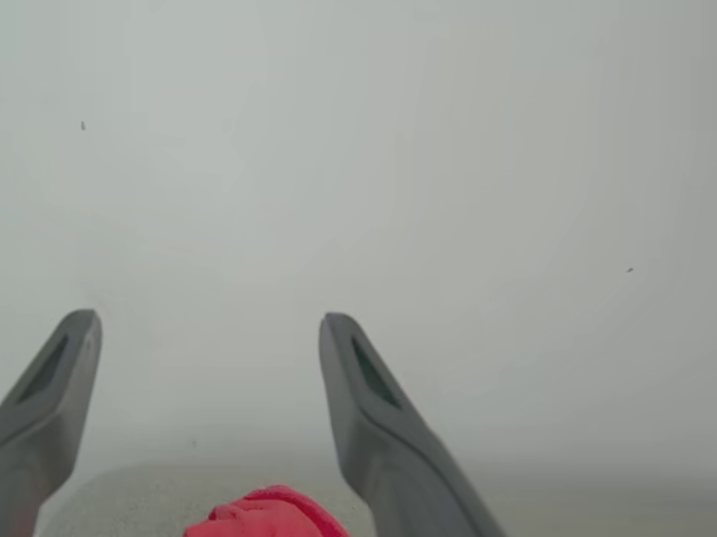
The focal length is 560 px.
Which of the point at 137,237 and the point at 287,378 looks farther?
the point at 287,378

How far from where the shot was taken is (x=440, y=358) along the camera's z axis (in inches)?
22.96

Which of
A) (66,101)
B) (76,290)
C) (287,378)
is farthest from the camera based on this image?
(287,378)

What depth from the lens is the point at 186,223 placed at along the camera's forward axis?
47.7cm

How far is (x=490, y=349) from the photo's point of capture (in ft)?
1.922

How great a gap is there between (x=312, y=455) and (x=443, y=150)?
352 millimetres

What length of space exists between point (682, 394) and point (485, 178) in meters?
0.331

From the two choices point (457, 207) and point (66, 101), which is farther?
point (457, 207)

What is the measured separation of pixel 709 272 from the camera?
0.584 metres

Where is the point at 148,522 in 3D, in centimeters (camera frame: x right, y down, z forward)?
(-16.0, 19.7, 39.4)

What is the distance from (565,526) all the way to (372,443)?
0.732 metres

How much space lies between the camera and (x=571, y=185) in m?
0.524

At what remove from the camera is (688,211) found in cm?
55.3

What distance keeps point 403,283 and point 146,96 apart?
0.282m

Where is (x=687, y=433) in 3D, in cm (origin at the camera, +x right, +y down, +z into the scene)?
(34.2, 17.7, 67.1)

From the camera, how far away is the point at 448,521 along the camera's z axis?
2.77 inches

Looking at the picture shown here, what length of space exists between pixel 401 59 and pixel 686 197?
277 millimetres

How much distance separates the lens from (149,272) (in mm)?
490

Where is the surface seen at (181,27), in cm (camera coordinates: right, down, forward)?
(-13.6, -18.6, 41.2)

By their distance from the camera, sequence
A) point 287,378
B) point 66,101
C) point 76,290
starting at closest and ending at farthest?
point 66,101 < point 76,290 < point 287,378

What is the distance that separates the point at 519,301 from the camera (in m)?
0.566

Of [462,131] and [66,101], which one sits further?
[462,131]

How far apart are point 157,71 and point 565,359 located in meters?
0.471
